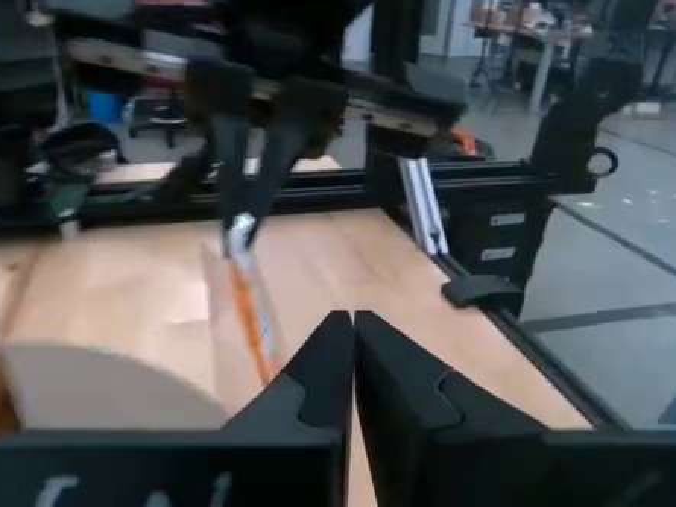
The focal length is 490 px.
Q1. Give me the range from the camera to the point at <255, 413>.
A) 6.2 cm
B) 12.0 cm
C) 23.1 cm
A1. A)

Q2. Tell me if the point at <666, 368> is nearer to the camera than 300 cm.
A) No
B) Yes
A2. B)

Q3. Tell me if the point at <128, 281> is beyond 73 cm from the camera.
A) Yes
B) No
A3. B)

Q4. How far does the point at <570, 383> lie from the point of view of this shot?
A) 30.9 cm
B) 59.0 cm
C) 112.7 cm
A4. A)

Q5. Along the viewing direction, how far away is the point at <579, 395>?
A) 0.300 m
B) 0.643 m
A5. A)

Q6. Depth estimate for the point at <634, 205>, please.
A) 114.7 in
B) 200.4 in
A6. A)

